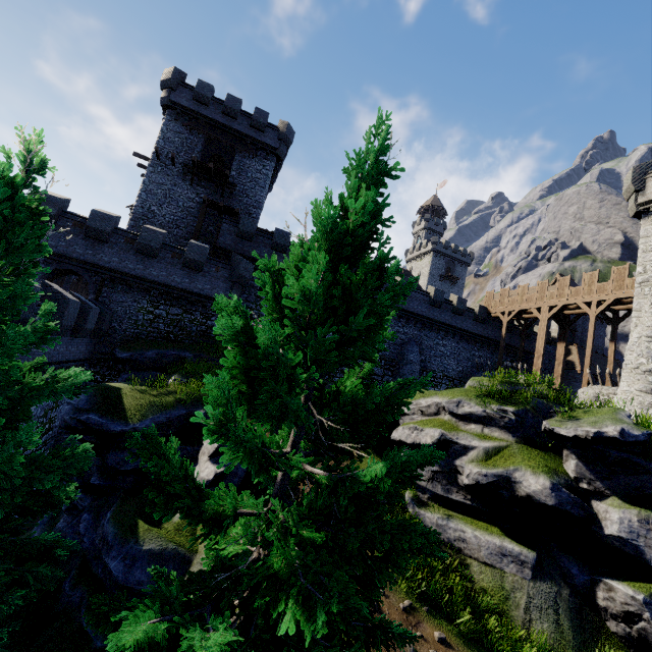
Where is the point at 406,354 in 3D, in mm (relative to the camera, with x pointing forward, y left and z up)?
(32062, -7966, -2755)

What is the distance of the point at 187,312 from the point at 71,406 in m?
11.2

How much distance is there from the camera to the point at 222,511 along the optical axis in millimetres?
4605

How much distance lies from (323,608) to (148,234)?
2424cm

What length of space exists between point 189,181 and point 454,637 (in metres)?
32.7

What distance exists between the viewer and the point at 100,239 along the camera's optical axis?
21.2 m

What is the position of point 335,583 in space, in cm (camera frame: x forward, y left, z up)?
(289, -9, -228)

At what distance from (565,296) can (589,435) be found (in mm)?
21609

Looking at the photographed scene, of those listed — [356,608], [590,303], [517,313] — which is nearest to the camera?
[356,608]

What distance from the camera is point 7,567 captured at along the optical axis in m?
5.31

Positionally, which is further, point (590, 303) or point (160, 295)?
point (590, 303)

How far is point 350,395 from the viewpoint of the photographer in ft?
17.9

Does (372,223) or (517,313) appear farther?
(517,313)

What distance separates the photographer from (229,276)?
2416cm

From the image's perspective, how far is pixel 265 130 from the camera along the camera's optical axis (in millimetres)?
30531

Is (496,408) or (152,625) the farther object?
(496,408)

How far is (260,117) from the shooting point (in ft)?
98.1

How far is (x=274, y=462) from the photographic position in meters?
4.18

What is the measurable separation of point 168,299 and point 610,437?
24598mm

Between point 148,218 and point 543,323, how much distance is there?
3545 cm

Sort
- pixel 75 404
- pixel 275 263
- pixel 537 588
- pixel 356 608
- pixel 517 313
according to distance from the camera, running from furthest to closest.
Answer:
pixel 517 313 → pixel 75 404 → pixel 537 588 → pixel 275 263 → pixel 356 608

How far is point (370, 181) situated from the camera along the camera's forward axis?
473cm

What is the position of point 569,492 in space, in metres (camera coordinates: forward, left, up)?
(11.18, -8.37, -5.71)
